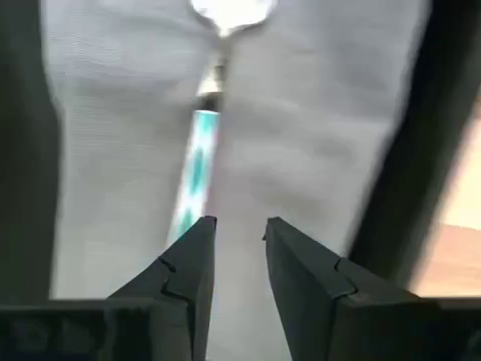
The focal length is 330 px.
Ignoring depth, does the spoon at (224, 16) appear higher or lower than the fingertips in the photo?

higher

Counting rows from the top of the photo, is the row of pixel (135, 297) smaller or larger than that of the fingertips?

larger

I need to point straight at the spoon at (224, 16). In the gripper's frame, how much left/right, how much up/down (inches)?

left 0.3 and up 2.7

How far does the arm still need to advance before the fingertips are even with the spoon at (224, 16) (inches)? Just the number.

1.1

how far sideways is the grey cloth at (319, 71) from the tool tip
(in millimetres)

right 26

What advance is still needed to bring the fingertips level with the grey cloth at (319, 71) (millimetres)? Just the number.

27

